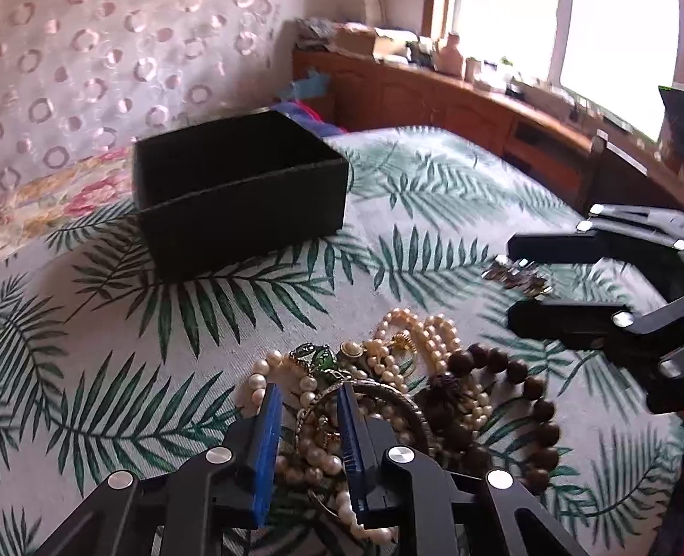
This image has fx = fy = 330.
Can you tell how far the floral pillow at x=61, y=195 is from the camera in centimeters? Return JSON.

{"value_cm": 78.3}

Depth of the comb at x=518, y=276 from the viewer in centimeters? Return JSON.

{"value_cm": 12.9}

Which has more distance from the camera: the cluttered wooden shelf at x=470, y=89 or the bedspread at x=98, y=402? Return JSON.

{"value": "cluttered wooden shelf"}

